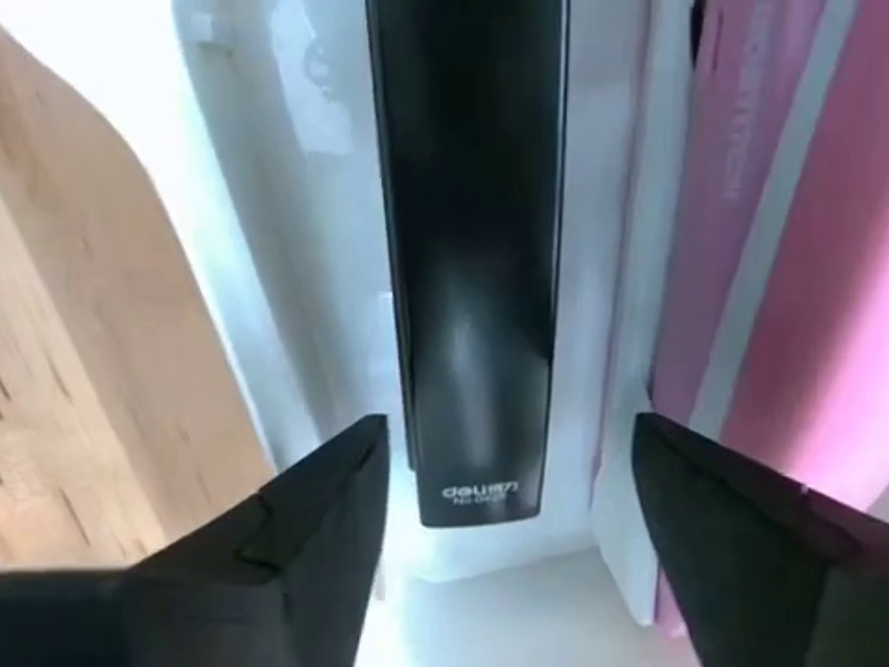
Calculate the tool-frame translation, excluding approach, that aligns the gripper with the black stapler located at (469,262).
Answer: Left 9 mm, up 32 mm.
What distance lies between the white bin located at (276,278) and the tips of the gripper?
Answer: 72 mm.
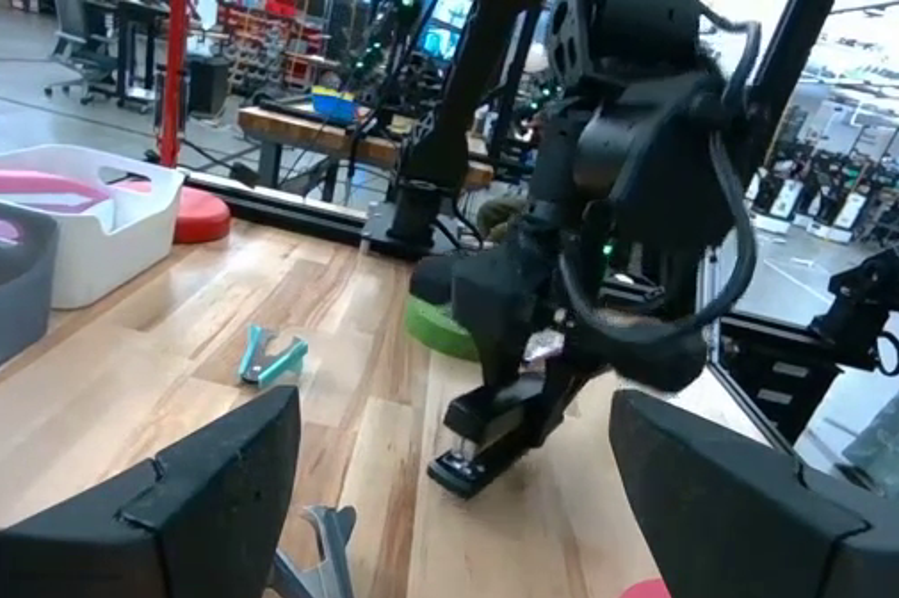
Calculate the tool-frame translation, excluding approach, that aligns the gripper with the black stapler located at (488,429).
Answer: Right 34 mm, down 117 mm.
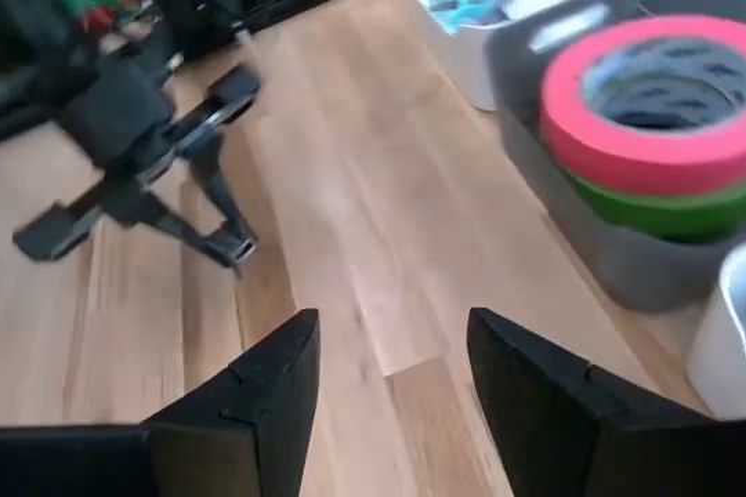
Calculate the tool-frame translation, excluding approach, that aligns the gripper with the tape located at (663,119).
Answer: Right 188 mm, up 34 mm.
